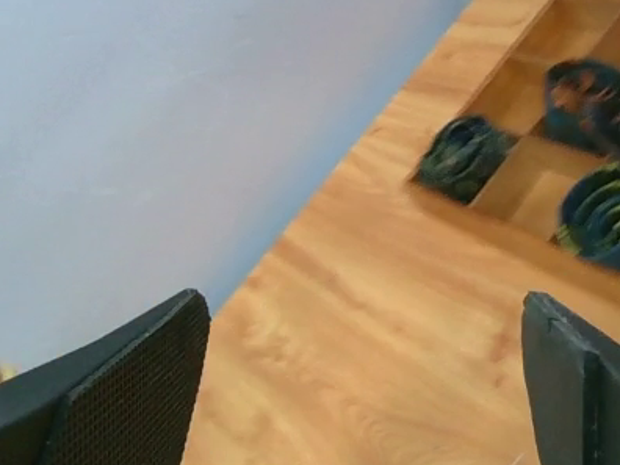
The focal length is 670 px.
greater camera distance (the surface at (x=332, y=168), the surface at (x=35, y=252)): The surface at (x=332, y=168)
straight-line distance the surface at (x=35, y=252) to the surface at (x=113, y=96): 16.4 cm
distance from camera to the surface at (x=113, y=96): 65.8 cm
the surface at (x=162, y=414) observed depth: 12.3 cm
